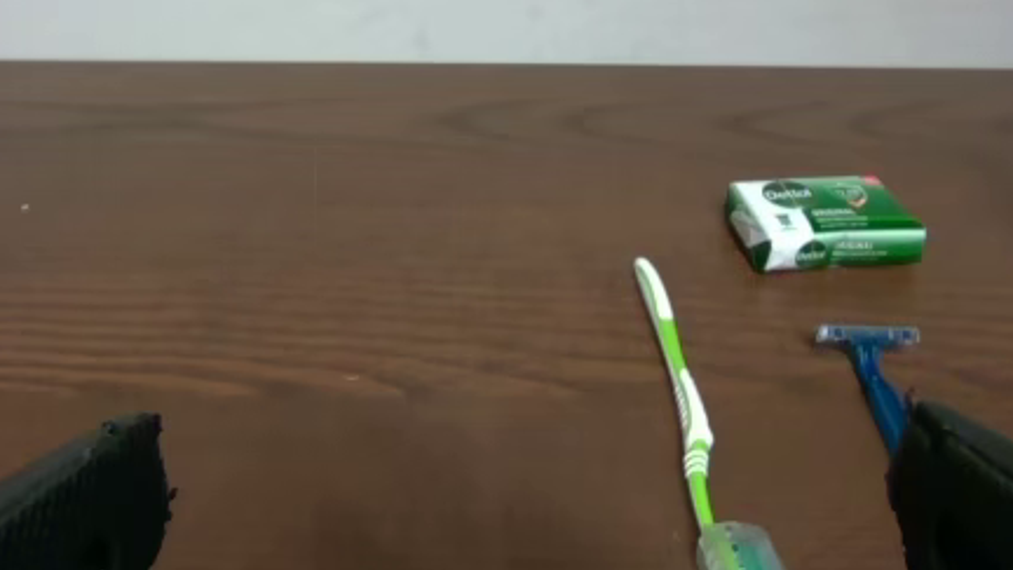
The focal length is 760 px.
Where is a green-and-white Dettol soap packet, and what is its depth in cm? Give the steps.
Position in the image: (828, 221)
Edges: (733, 228), (914, 217)
Size in the image = √((914 − 733)² + (228 − 217)²) = 181 px
Real size ≈ 9.3 cm
Depth = focal length × real size / size in the image = 760 × 9.3 / 181 = 39.0 cm
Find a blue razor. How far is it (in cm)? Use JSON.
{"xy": [866, 341], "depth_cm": 33.8}
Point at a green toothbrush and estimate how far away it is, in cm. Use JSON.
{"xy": [730, 559], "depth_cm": 24.4}
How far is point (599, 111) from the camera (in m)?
0.550
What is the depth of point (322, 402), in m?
0.314
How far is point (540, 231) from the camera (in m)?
0.422
